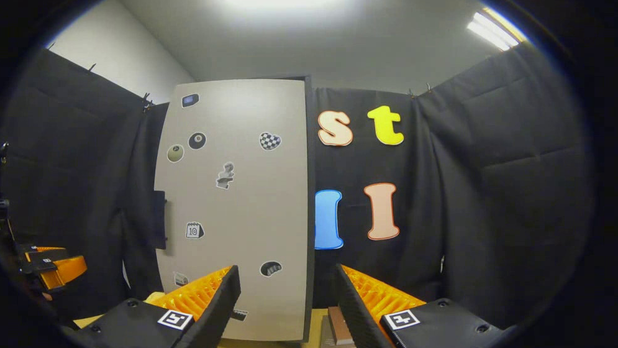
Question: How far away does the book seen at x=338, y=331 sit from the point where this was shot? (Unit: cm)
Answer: 45.6 centimeters.

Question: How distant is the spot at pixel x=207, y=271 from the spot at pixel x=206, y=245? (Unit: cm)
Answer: 6.3 centimeters.

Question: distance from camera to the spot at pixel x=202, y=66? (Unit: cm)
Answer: 196.3 centimeters.

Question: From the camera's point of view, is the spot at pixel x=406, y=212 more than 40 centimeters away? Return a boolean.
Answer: True

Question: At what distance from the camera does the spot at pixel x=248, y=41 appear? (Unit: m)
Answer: 1.626 meters.

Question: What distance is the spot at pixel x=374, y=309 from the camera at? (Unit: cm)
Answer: 7.8 centimeters.

